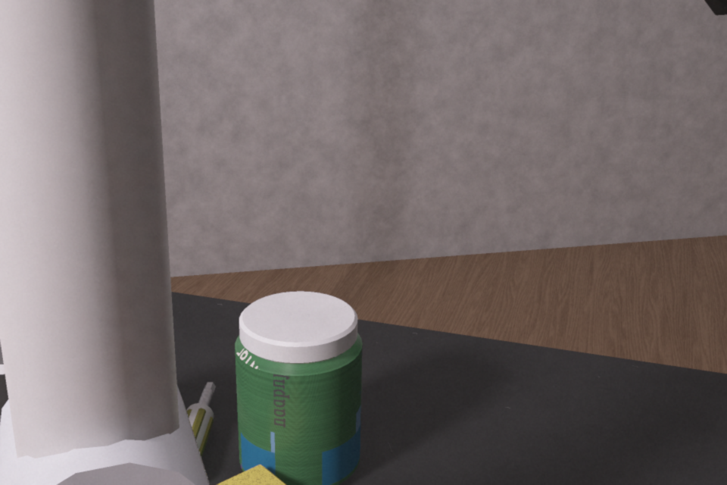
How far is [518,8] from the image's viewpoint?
9.842ft

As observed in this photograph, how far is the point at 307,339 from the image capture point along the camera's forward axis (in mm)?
542

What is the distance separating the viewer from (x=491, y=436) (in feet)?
2.128

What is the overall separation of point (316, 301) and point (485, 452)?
16.4 centimetres

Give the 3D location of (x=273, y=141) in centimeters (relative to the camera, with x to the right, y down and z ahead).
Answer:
(-30.0, -33.5, 297.9)

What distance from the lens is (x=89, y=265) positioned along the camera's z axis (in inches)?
10.97

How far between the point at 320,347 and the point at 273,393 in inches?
1.64

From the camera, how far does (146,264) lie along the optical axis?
0.963 feet

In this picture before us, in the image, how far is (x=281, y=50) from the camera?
9.427ft

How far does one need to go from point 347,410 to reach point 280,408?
4.4 centimetres

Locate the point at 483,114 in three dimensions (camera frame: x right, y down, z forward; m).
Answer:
(0.416, -0.445, 3.113)

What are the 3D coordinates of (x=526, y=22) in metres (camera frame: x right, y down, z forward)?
(0.549, -0.740, 3.024)

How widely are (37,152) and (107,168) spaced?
2.1 cm

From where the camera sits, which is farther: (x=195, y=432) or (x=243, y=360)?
(x=195, y=432)

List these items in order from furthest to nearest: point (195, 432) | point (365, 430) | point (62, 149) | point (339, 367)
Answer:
point (365, 430), point (195, 432), point (339, 367), point (62, 149)

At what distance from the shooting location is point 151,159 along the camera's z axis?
0.937ft

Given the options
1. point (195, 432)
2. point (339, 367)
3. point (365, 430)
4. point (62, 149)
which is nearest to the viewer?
point (62, 149)

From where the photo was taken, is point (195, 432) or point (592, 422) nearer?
point (195, 432)

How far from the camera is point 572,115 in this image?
10.472 ft

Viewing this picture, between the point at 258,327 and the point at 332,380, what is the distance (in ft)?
0.184

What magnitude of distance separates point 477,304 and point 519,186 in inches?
21.78

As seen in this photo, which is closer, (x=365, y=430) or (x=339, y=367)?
(x=339, y=367)

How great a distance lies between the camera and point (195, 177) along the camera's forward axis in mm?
2965
